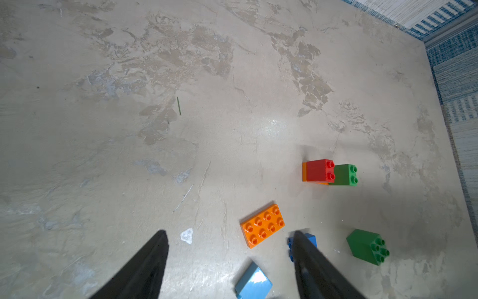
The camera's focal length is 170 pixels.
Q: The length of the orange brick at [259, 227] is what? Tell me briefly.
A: Somewhere around 6.3 cm.
